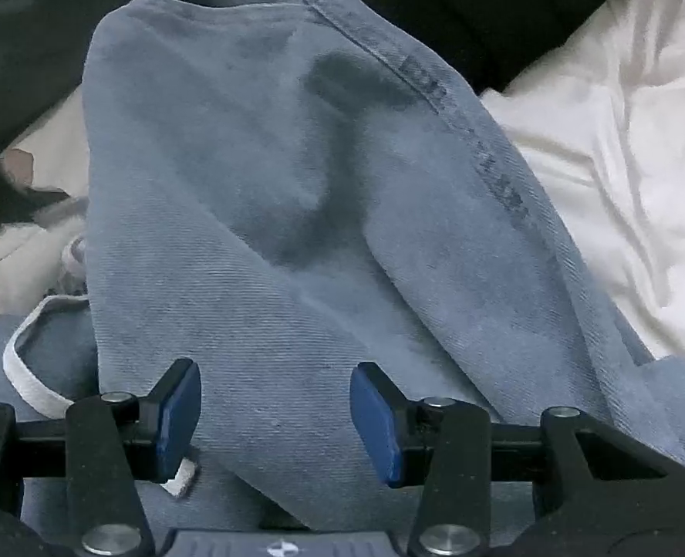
Q1. Next, the distance between the surface at (226,17) and the surface at (564,98).
A1. 19.9cm

Q2. From the camera, how far is the surface at (520,177)?
A2. 24.5cm

Q3. What distance is the surface at (564,98) from the camera at?
A3. 31.4cm

Q4. How far from the camera would you say the surface at (359,227) is?
A4. 28.3cm

